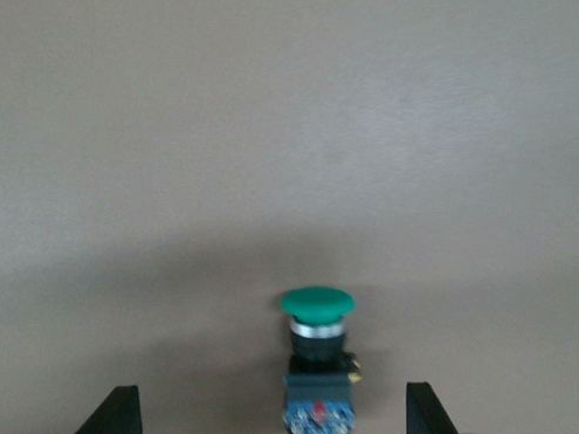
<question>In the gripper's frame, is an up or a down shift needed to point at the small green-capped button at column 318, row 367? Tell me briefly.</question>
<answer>Move down.</answer>
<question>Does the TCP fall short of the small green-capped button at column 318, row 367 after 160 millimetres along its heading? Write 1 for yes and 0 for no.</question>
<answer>0</answer>
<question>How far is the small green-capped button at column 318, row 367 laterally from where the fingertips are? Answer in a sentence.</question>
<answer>I need to move sideways to line up with the small green-capped button at column 318, row 367, and the move is 19 millimetres right.</answer>
